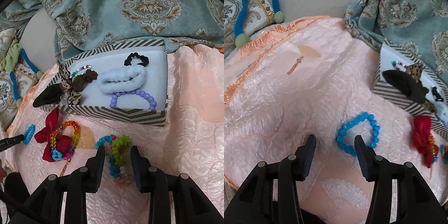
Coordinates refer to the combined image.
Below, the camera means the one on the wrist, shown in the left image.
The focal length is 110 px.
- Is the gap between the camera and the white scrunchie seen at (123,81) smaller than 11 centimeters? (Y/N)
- N.
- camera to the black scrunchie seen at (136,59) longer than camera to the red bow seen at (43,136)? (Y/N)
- Y.
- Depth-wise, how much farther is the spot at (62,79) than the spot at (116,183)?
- 15.4 centimeters.
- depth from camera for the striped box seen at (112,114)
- 13.9 centimeters.
